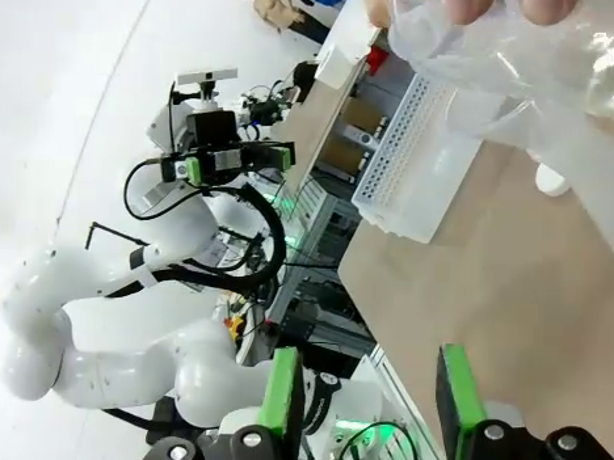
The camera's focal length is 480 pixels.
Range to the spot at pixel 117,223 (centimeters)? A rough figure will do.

That's 430 centimeters.

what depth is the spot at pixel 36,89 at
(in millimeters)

It's 3761 millimeters away.

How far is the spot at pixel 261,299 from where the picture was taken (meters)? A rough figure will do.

2.00 meters, roughly.

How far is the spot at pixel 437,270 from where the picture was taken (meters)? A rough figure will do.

0.65 meters.

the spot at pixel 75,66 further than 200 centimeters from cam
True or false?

true

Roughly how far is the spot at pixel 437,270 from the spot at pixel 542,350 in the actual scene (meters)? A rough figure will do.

0.25 meters or so.

